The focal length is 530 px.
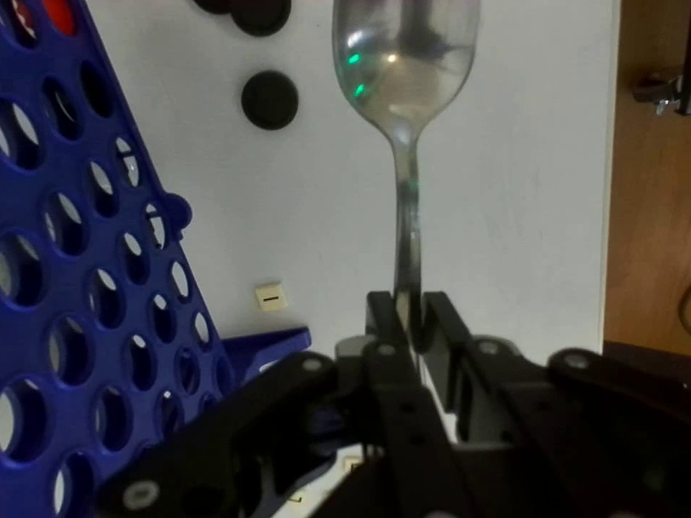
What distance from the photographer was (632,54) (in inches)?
33.01

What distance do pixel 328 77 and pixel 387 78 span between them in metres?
0.155

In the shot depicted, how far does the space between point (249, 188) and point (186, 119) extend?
0.176ft

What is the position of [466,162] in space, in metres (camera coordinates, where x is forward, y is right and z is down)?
(0.309, 0.069, -0.055)

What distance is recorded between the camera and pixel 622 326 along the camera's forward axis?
111.1cm

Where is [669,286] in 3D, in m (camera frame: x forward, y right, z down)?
(1.059, 0.623, 0.054)

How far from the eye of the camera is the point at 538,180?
31.4 cm

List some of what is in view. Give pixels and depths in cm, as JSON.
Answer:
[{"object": "silver spoon", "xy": [404, 72], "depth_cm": 14.1}]

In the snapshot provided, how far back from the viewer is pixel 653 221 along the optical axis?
987 millimetres

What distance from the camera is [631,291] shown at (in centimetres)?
106.6

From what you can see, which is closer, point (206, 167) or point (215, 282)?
point (206, 167)

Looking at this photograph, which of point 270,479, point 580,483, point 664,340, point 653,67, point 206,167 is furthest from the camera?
point 664,340

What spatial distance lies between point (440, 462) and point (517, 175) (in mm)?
258

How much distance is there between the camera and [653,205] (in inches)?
38.18

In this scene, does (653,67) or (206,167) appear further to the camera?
(653,67)

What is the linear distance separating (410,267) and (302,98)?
166 mm

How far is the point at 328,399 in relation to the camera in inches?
4.62

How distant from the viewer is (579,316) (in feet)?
1.182
